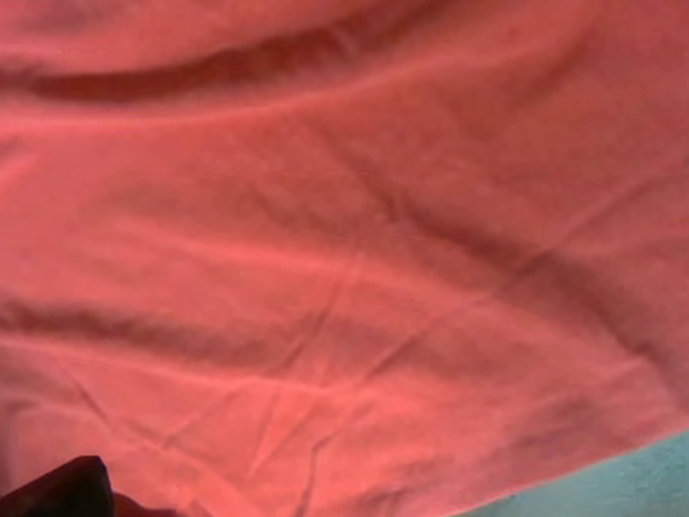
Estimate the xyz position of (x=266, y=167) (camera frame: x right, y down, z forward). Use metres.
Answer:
(-0.025, -0.030, 0.219)

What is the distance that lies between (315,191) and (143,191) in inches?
2.63

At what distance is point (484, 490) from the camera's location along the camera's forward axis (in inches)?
10.09

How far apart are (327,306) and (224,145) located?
67 mm

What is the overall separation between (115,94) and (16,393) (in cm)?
17.6

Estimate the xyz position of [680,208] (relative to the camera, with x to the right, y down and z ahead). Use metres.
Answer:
(0.098, -0.015, 0.178)

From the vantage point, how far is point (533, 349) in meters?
0.217

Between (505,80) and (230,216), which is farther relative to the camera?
(230,216)

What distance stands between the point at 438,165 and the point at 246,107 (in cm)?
6.4

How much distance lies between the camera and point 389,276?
8.77 inches

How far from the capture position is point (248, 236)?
0.771 feet

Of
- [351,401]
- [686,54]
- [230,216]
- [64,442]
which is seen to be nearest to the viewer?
[686,54]

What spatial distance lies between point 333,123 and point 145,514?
0.792ft

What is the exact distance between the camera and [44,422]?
330 millimetres

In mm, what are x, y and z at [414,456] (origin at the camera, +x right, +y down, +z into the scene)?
(29, 81, 260)

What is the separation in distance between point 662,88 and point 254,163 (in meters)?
0.128

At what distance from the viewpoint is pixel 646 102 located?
16.8 centimetres

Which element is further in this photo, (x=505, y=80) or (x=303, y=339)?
(x=303, y=339)

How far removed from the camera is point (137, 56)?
0.702 ft

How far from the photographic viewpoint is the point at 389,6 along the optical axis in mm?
179

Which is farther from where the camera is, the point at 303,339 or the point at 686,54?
the point at 303,339

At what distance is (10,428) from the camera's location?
34.2 cm

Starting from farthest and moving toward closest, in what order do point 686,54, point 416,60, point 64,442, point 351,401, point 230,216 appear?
point 64,442, point 351,401, point 230,216, point 416,60, point 686,54
